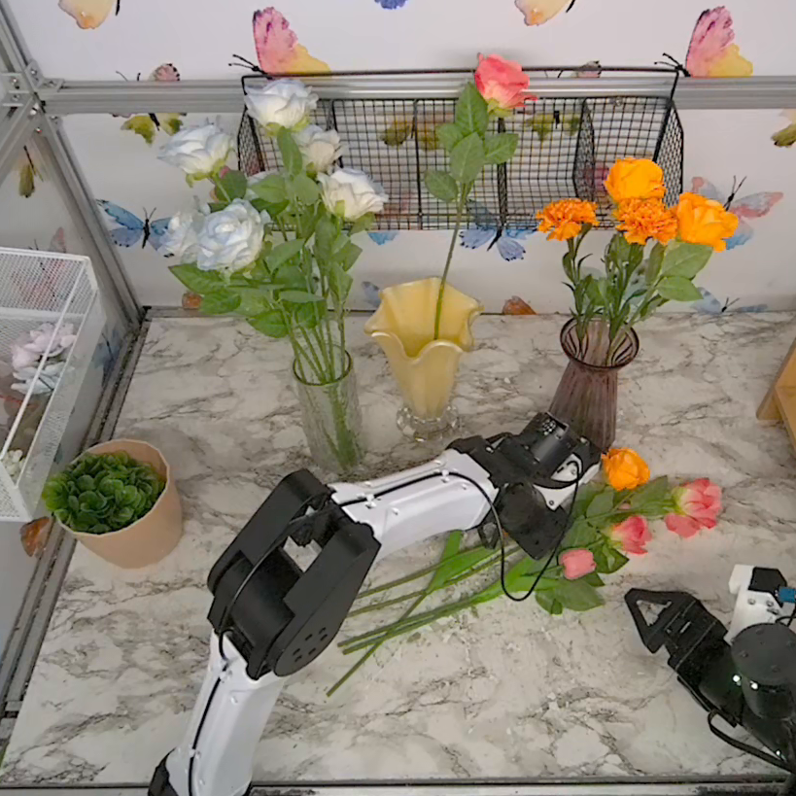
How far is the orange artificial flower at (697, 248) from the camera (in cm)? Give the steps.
Edge pixels: (682, 301), (712, 195)
True span ≈ 12.0 cm
Span in the image = √((712 - 682)² + (301 - 195)²) = 110 px
Focal length ≈ 730 px
Distance = focal length · true span / span in the image = 730 · 12.0 / 110 = 79.6 cm
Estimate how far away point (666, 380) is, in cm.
114.9
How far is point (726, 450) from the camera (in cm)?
106.3
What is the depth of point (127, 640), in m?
0.886
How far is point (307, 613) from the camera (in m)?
0.517
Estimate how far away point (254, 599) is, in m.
0.543
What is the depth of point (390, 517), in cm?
57.1
